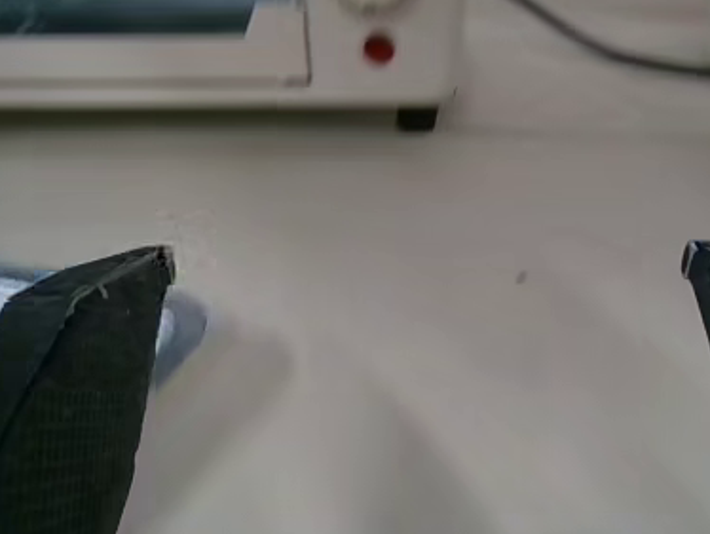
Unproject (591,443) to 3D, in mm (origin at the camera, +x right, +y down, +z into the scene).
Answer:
(50, 38, 157)

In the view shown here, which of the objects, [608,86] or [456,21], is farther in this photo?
[608,86]

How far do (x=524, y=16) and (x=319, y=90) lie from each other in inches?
9.22

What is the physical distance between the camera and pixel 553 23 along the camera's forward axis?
0.446 m

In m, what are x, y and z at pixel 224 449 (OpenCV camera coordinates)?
(-0.028, 0.040, 0.165)

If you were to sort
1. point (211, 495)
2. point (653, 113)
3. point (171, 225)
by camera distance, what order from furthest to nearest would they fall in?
1. point (653, 113)
2. point (171, 225)
3. point (211, 495)

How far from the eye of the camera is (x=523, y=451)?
158 mm

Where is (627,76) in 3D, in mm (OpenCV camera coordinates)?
(139, -97, 371)

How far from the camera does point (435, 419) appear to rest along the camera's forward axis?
168 mm

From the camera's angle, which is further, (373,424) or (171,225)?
(171,225)

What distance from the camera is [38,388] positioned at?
6.5 cm

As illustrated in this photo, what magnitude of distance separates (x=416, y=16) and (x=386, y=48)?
0.017 meters

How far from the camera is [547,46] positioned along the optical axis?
1.381 ft

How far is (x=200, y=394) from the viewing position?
0.590 feet

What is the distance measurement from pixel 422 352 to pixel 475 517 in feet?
0.174

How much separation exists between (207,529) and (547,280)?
118mm

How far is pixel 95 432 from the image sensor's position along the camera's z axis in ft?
0.249

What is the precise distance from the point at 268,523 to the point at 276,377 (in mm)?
44

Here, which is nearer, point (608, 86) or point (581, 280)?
point (581, 280)

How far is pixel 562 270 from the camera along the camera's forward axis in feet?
0.716

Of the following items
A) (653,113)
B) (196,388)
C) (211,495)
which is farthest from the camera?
(653,113)

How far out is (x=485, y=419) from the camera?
16.7cm
